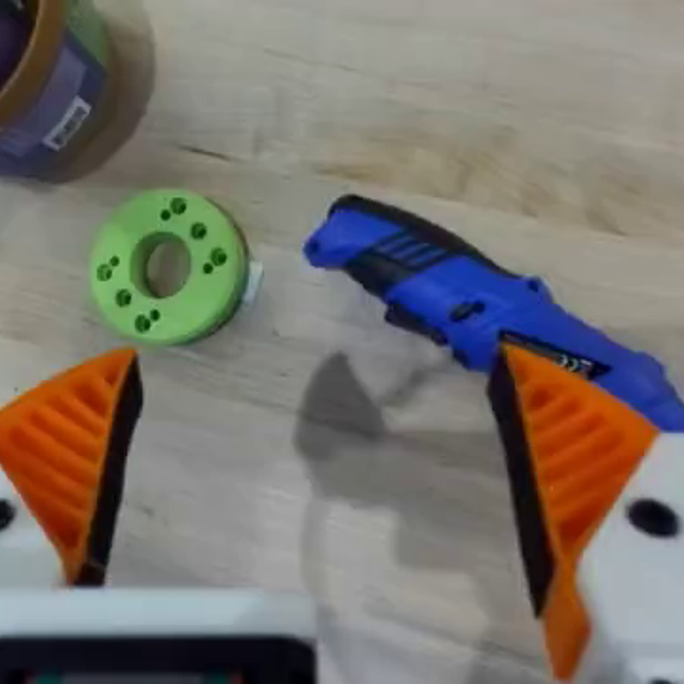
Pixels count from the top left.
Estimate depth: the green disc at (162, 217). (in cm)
39.7

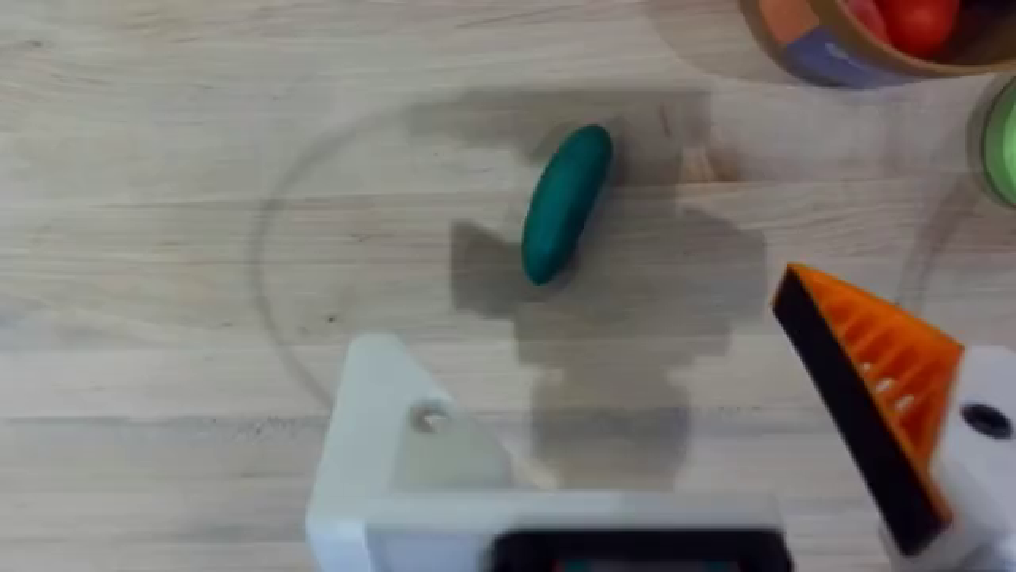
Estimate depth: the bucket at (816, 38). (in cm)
26.5

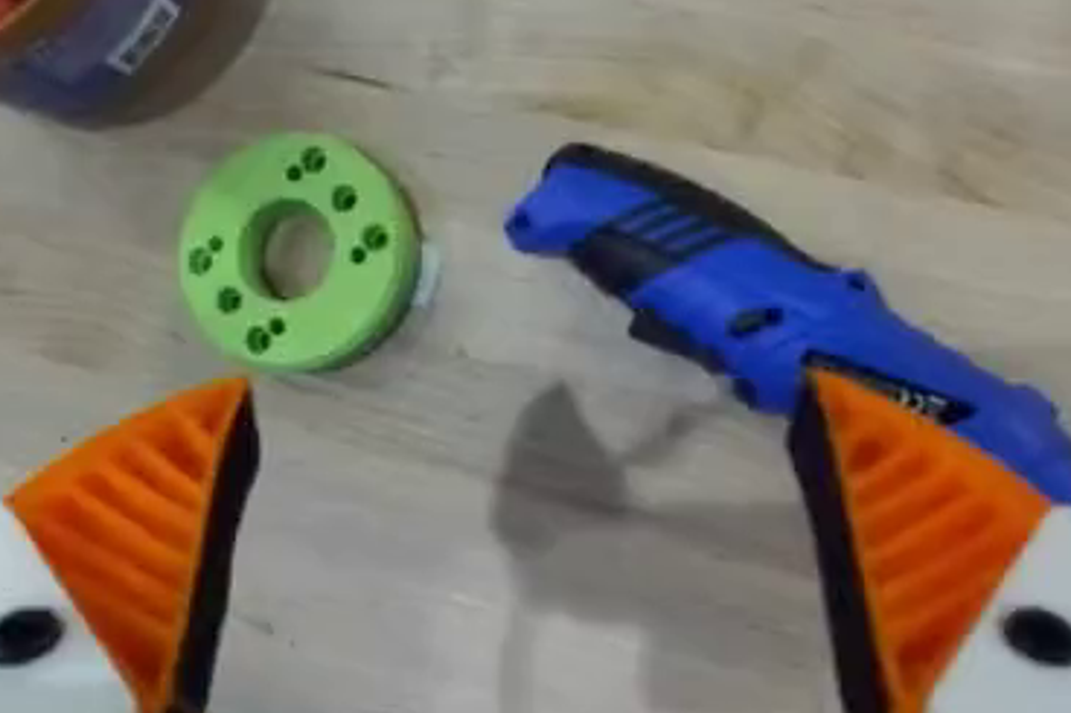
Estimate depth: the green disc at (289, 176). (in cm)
39.7

